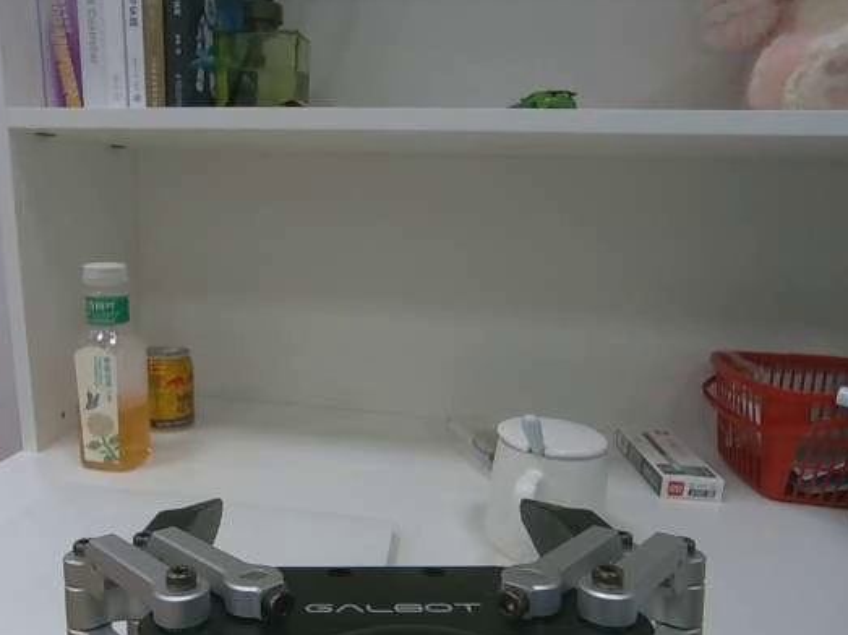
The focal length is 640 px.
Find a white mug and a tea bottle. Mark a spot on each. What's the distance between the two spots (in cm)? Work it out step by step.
White mug: pixel (545, 478), depth ~ 46.6 cm
Tea bottle: pixel (112, 373), depth ~ 60.1 cm
Offset in the image plane ~ 37.3 cm
Depth offset = 60.1 - 46.6 = 13.5 cm
Total distance = sqrt(offset in the image plane**2 + depth offset**2) = sqrt(37.3**2 + 13.5**2) = 39.7 cm
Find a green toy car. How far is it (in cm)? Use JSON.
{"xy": [542, 98], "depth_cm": 55.1}
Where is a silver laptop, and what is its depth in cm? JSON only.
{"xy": [13, 582], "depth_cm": 42.7}
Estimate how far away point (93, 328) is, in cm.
60.6
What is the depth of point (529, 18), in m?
0.693
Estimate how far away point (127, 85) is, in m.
0.611
